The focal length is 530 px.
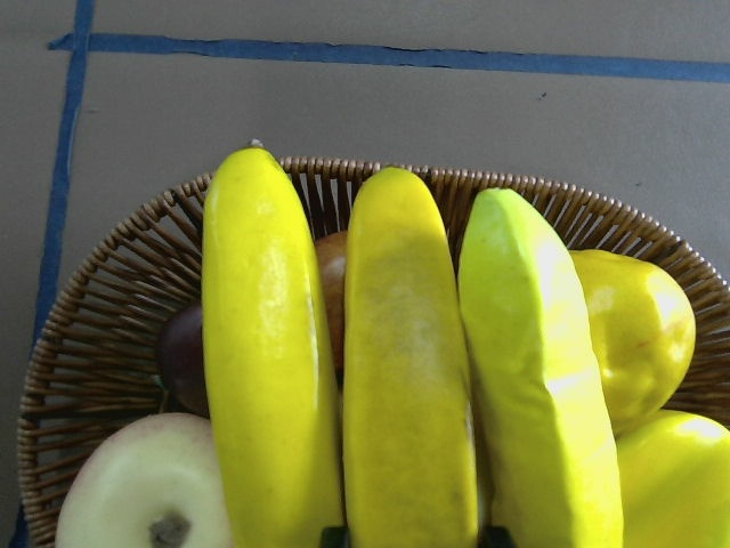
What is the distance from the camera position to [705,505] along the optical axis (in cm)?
18.2

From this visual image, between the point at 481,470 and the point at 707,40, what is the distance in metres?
0.252

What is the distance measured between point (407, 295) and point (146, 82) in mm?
205

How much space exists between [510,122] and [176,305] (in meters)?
0.187

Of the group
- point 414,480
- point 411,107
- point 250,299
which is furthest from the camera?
point 411,107

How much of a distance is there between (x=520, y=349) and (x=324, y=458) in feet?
0.214

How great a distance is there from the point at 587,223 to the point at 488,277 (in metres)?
0.097

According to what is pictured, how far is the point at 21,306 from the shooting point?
0.880ft

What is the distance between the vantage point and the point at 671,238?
215mm

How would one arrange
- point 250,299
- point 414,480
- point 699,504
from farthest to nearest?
point 699,504
point 250,299
point 414,480

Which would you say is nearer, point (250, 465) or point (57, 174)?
point (250, 465)

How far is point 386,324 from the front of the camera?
0.499 ft

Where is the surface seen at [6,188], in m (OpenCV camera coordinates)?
(-0.188, -0.043, 0.274)

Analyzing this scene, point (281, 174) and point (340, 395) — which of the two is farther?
point (281, 174)

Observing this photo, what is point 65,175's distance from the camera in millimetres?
273

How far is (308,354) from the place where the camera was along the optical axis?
16.0cm

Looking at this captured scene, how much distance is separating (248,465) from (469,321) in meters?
0.077

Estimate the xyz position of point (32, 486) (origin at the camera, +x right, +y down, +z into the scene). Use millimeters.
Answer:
(-138, 89, 217)

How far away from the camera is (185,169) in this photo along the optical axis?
271 mm

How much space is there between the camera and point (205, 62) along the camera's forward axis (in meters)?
0.275

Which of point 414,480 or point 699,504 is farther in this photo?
point 699,504

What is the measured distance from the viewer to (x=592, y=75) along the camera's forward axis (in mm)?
268

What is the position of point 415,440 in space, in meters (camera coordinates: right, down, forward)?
(0.013, 0.045, 0.141)
